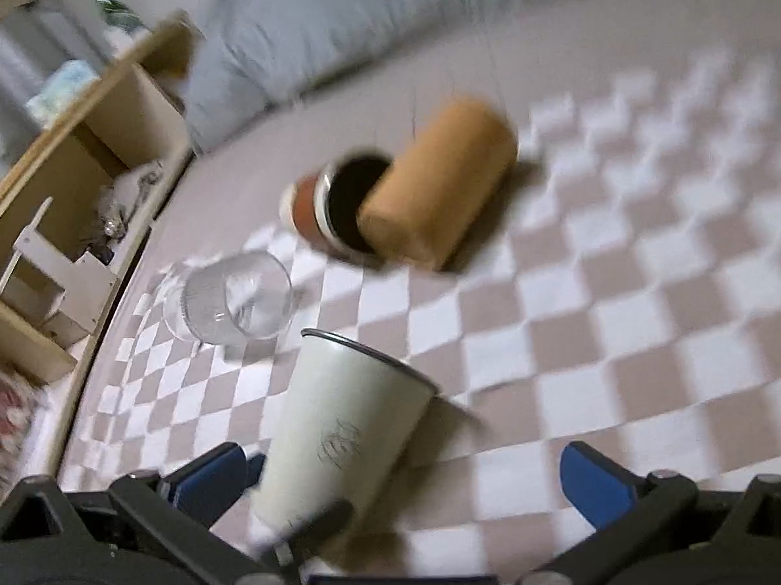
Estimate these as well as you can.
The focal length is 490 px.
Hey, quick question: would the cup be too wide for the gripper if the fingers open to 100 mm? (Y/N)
N.

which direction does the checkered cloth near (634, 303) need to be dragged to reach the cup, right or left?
left

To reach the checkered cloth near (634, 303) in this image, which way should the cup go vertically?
up

